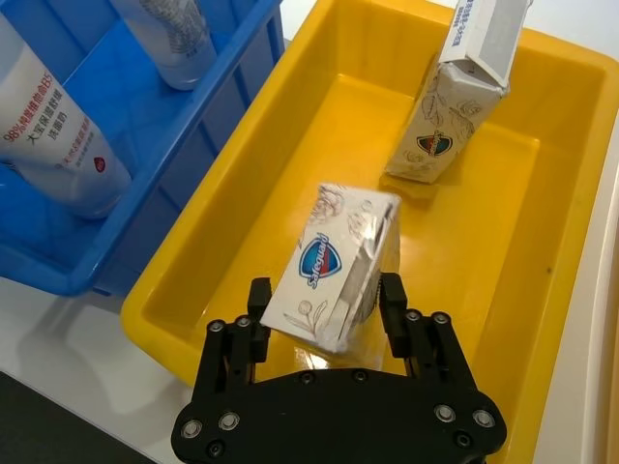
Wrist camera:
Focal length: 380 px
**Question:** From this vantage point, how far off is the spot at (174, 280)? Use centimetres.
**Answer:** The camera is 18.8 centimetres from the spot at (174, 280).

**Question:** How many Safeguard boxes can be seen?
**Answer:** Two boxes.

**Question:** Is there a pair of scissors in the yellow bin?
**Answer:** No, there are no scissors in the yellow bin.

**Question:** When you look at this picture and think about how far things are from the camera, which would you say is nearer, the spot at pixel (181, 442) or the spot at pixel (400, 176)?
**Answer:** The spot at pixel (181, 442) is the nearer one.

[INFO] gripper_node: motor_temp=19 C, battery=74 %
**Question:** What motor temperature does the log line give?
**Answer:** 19 C

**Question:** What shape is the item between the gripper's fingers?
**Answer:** It is a rectangular box.

